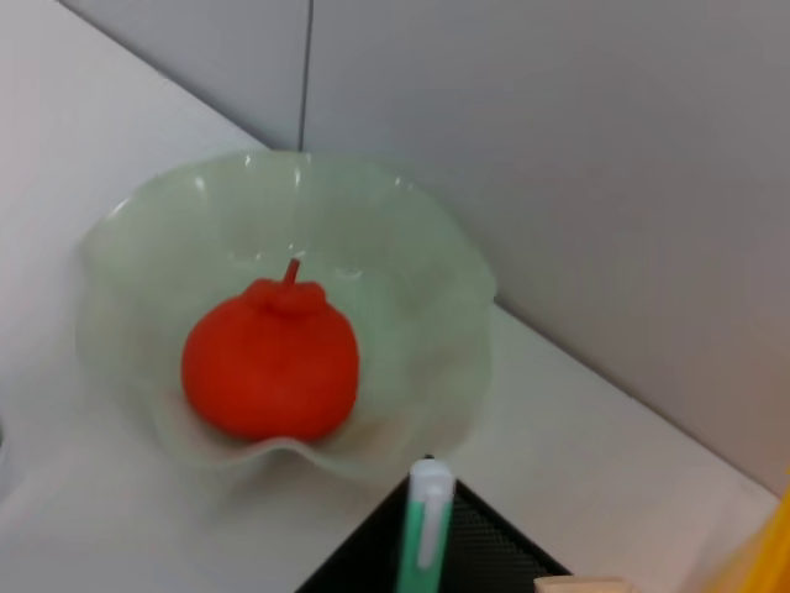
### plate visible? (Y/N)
Y

